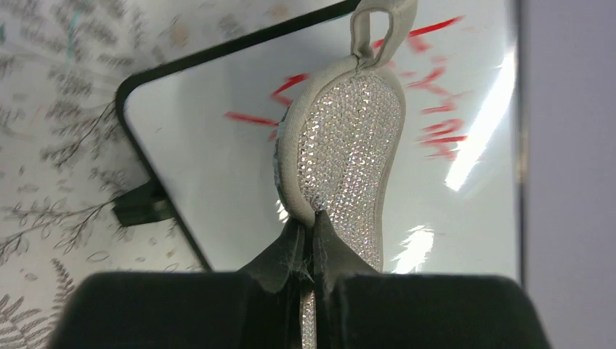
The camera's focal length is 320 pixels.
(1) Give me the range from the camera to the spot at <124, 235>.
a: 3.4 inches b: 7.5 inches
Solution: b
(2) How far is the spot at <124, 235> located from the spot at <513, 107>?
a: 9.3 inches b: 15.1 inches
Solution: a
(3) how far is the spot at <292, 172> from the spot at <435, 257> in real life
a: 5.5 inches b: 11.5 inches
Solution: a
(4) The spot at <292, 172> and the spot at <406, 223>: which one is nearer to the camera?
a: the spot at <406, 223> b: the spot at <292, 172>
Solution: b
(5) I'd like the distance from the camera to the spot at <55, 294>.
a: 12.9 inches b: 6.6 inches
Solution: b
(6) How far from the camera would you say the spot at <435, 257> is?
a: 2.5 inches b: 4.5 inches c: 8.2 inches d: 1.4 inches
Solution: c
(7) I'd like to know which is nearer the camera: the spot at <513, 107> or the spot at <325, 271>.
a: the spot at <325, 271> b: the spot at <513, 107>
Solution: a
